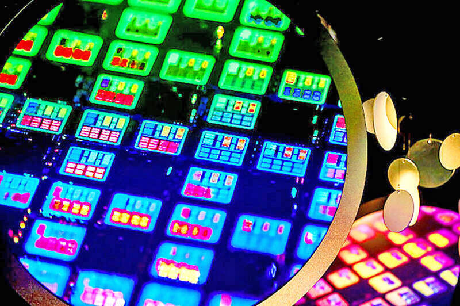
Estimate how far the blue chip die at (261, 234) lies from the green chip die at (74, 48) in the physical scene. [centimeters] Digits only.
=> 22.8
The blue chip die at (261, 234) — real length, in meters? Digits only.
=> 0.041
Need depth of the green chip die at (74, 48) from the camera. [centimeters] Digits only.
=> 61.5
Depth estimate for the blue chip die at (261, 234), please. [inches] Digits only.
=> 21.1
